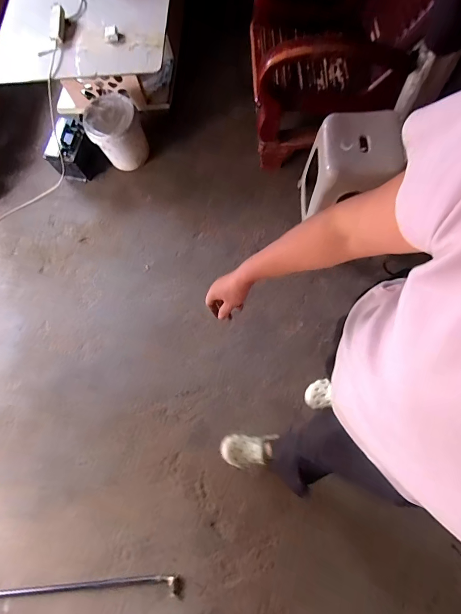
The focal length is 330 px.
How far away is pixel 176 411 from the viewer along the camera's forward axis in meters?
1.394

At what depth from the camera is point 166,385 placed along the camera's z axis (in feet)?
4.618

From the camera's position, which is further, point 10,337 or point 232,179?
point 232,179

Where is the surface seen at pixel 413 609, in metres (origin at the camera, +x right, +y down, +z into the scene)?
(0.624, 1.031, 1.119)

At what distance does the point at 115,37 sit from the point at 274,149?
766mm

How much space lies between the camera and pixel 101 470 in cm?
137.1

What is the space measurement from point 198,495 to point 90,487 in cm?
45.1

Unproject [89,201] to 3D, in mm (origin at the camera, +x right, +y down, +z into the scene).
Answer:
(-720, -538, 1675)

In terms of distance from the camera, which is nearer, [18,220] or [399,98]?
[399,98]

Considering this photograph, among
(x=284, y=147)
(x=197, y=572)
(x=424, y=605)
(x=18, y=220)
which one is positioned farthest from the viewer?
(x=18, y=220)

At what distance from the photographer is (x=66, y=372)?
143.6 centimetres

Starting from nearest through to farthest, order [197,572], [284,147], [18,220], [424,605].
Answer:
[424,605]
[197,572]
[284,147]
[18,220]

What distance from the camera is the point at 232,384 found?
1.415m

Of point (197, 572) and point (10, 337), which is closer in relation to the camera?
point (197, 572)

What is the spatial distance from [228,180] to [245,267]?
4.116 feet

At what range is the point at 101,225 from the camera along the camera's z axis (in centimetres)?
162.0

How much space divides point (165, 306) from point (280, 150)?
0.872m

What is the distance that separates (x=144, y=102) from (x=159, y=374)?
4.332 feet

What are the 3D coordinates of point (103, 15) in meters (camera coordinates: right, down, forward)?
(-0.558, -1.287, 1.450)

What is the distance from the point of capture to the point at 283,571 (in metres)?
1.226

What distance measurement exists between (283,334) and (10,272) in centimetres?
131.2

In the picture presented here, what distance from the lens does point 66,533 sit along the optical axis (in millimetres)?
1319

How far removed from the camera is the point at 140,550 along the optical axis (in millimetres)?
1293
